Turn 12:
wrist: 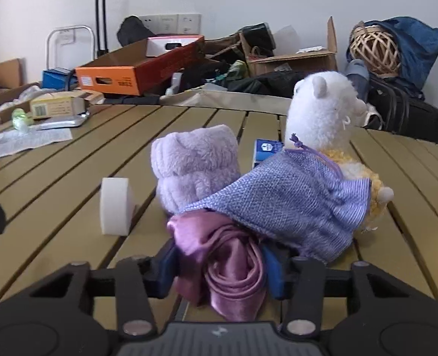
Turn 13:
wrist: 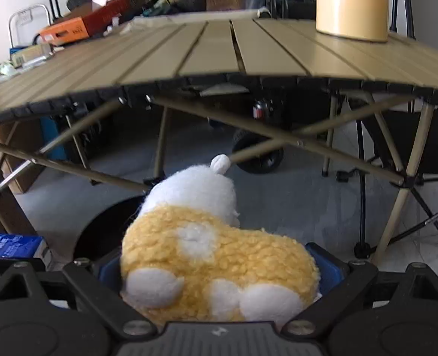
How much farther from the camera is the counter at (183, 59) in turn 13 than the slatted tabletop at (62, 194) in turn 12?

1.6 inches.

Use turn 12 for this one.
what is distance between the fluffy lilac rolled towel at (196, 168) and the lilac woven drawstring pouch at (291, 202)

2.7 inches.

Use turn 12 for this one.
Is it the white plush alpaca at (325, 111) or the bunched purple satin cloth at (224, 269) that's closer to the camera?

The bunched purple satin cloth.

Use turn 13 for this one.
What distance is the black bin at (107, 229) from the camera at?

17.6 inches.

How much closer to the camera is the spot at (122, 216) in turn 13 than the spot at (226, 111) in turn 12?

2.9 inches.

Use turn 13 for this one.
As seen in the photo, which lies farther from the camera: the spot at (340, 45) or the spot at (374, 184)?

The spot at (374, 184).

